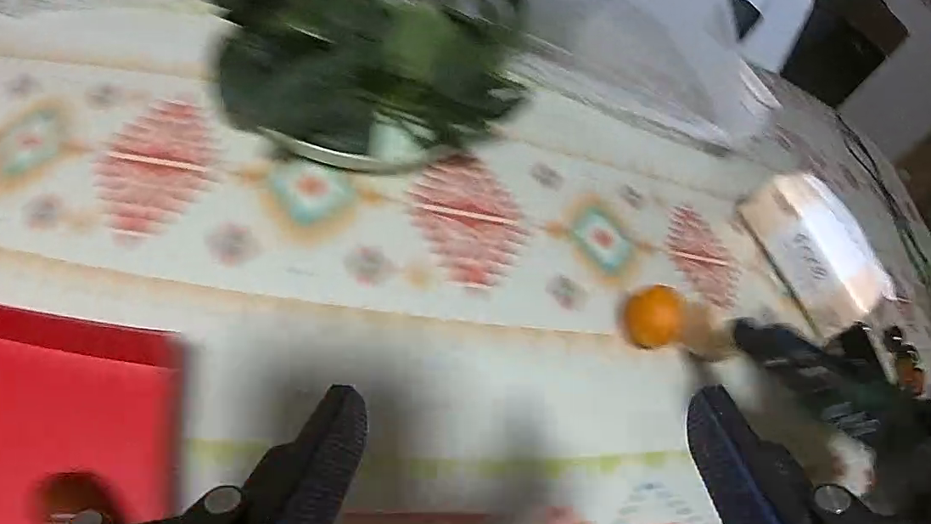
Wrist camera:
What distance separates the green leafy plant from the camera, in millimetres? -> 231
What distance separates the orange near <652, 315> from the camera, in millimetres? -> 280
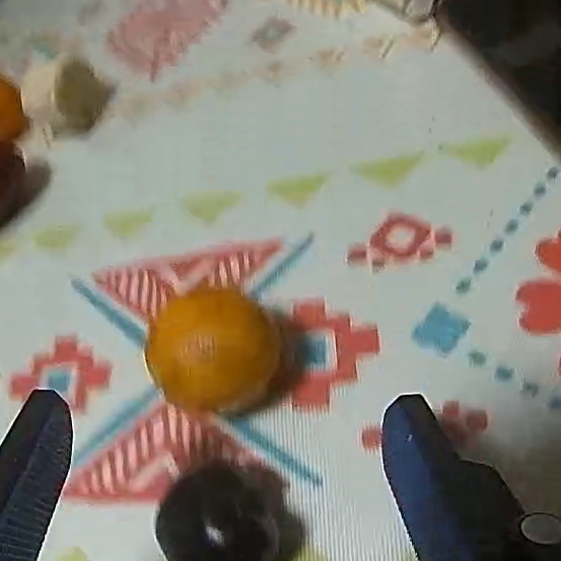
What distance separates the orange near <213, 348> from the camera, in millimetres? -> 143
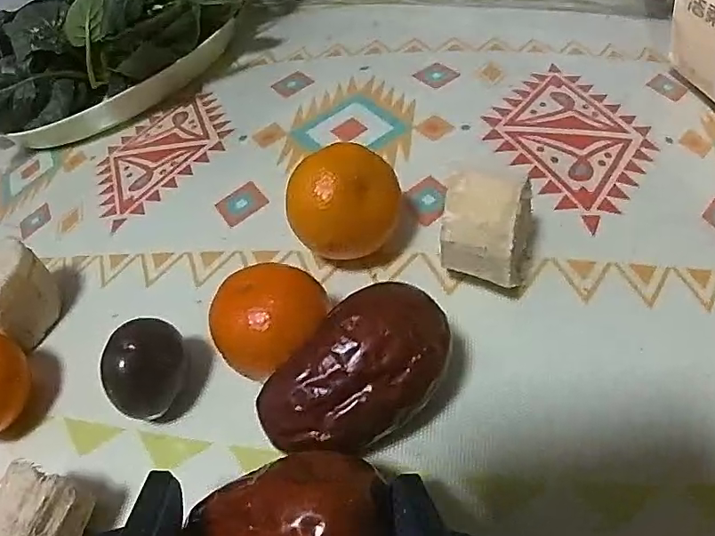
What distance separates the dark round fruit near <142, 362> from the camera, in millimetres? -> 146
